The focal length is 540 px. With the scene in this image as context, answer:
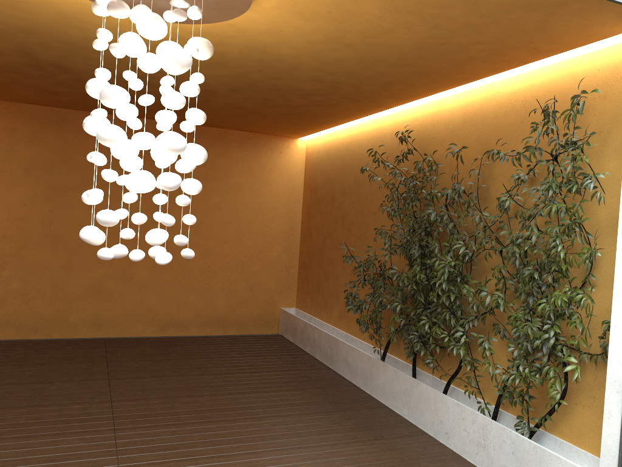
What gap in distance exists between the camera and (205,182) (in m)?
7.72

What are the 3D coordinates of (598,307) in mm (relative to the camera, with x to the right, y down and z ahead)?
(1829, 473, 3426)

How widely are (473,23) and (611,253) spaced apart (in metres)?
1.65

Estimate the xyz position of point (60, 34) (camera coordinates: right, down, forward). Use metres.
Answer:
(-1.84, -1.46, 3.96)

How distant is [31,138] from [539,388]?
643 centimetres

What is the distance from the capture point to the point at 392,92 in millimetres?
5031

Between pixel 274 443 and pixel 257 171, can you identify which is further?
pixel 257 171

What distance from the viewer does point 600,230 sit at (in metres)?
3.44

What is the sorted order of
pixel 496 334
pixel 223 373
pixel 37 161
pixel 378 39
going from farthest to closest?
pixel 37 161 → pixel 223 373 → pixel 496 334 → pixel 378 39

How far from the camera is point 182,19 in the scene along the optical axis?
2.63 meters

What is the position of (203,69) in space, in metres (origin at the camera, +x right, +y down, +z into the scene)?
(-0.93, -1.41, 4.65)

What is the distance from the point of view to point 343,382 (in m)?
5.91

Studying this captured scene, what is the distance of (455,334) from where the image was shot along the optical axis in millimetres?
4248

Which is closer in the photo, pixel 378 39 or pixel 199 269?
pixel 378 39

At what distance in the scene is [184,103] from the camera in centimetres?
265

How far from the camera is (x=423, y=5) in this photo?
9.87 feet

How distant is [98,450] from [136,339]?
351cm

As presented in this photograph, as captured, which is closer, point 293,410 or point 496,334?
point 496,334

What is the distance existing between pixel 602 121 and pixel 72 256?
628cm

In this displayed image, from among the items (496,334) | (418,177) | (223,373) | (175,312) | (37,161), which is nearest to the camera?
(496,334)

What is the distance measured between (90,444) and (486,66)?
13.3 feet

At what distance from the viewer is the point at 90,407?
4704 millimetres

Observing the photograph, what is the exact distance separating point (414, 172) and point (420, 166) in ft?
0.96
